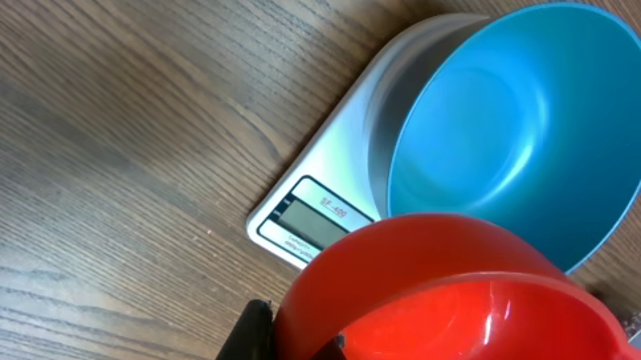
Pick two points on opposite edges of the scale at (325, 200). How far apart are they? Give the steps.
Physical size ≈ 20.9 cm
Edge pixels: (282, 258), (475, 14)
Size in the image = sqrt((475 - 282)^2 + (258 - 14)^2) = 311 px
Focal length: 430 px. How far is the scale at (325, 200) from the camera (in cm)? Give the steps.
Depth = focal length * physical size / size in the image = 430 * 20.9 / 311 = 28.9 cm
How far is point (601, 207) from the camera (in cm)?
26.5
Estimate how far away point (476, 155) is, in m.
0.298
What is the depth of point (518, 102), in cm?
28.7
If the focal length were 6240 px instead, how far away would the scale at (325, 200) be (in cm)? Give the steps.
Depth = focal length * physical size / size in the image = 6240 * 20.9 / 311 = 419.3 cm
